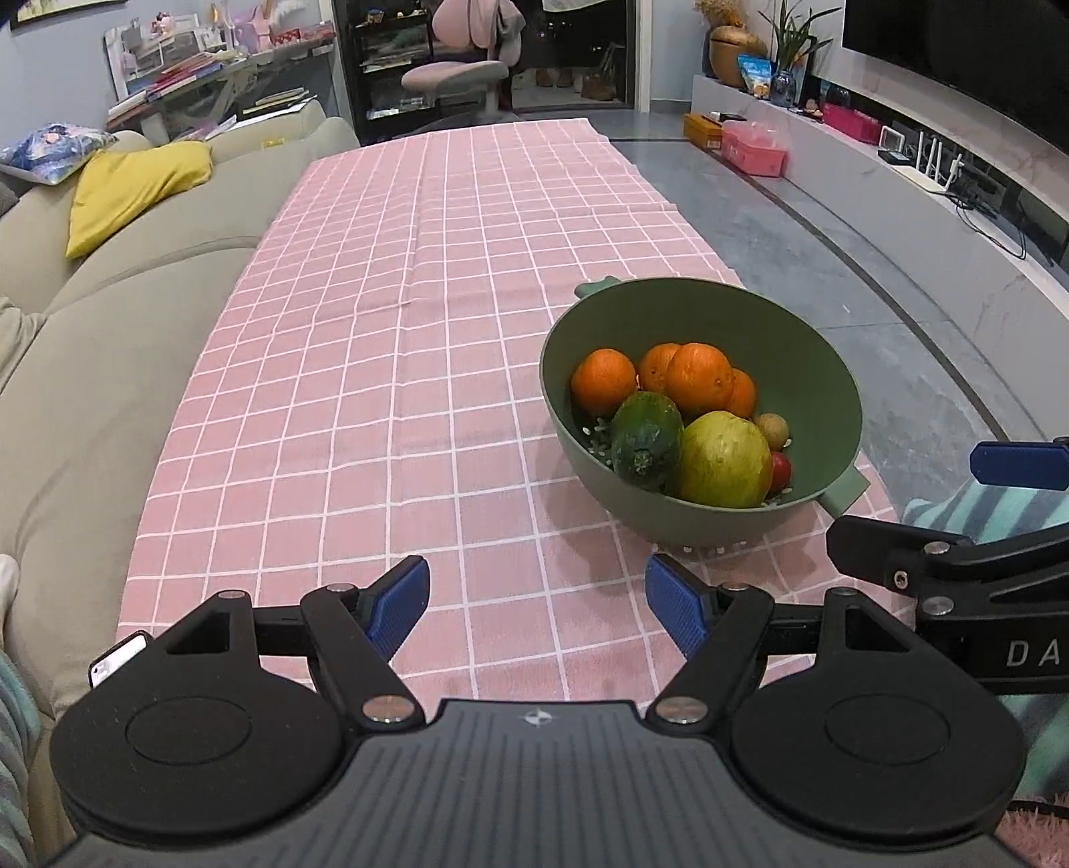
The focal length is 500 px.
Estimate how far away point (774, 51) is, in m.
1.616
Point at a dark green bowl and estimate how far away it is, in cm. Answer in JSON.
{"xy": [803, 381], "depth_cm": 30.7}
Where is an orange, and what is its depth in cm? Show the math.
Pixel: (606, 378)
Edge pixels: (579, 407), (626, 357)
Size in pixels = √((626 − 579)² + (407 − 357)²) = 69 px
Real size ≈ 4.4 cm
Depth = focal length × real size / size in pixels = 500 × 4.4 / 69 = 31.9 cm
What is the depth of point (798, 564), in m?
0.273
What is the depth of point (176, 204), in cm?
81.4
